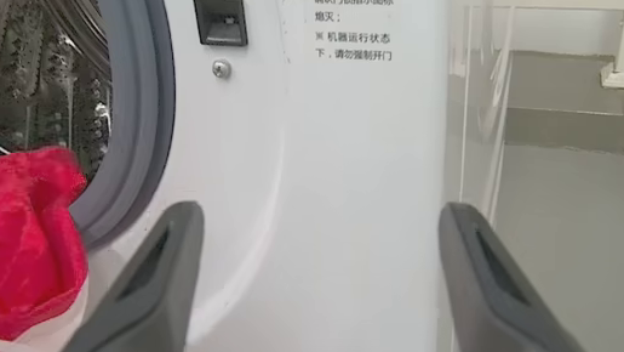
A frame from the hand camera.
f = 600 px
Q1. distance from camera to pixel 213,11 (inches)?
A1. Around 9.5 inches.

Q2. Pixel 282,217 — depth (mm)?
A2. 268 millimeters or so.

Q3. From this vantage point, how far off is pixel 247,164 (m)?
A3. Somewhere near 0.279 meters.

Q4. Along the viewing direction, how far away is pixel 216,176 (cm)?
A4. About 29.2 centimeters.

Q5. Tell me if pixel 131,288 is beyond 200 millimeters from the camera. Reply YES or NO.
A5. NO

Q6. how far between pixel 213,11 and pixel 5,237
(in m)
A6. I'd say 0.200 meters.

